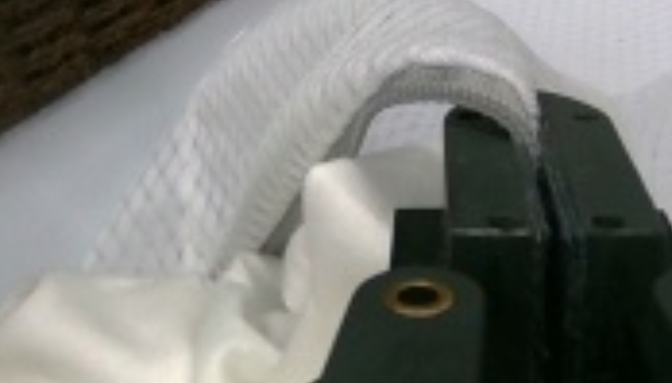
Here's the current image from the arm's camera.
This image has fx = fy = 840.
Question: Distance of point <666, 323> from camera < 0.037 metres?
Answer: Nope.

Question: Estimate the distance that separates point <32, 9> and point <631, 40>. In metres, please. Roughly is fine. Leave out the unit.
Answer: 0.21

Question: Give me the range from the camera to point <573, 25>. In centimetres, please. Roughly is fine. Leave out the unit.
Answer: 30

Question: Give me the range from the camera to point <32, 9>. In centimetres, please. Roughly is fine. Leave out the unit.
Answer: 29

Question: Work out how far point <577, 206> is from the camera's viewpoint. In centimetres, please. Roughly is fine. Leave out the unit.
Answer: 8

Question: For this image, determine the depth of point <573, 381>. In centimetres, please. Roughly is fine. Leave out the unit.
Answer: 8

